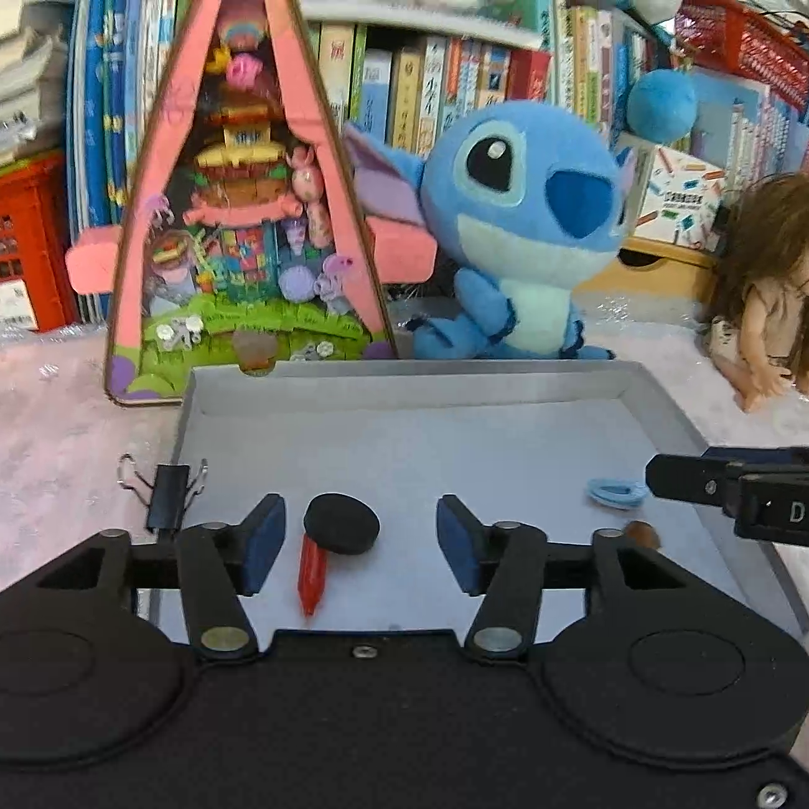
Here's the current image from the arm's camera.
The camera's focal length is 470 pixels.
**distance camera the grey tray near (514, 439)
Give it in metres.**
About 0.264 metres

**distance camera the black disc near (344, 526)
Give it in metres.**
About 0.198 metres

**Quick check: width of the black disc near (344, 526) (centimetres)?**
About 3.3 centimetres

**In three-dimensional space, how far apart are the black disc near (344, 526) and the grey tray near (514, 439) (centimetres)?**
About 12.1 centimetres

